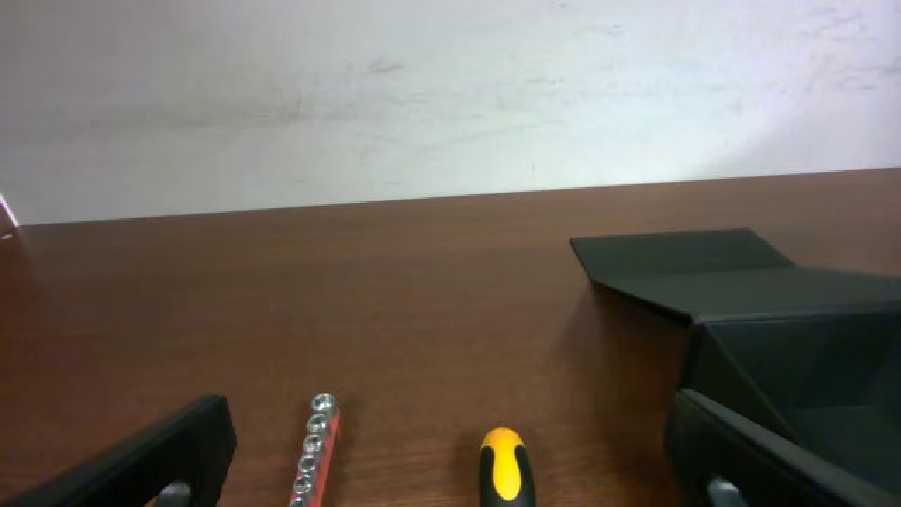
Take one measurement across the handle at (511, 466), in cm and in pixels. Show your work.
Actual size ≈ 2.6 cm
Endpoints: (480, 466), (530, 466)
Size in pixels = 530 - 480 = 50 px
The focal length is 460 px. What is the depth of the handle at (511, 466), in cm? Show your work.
Depth = focal length · actual size / size in pixels = 460 · 2.6 / 50 = 23.9 cm
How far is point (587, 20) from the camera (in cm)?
52.2
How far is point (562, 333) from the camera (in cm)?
37.2
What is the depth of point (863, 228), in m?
0.498
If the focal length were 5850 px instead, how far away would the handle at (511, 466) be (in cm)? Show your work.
Depth = focal length · actual size / size in pixels = 5850 · 2.6 / 50 = 304.2 cm
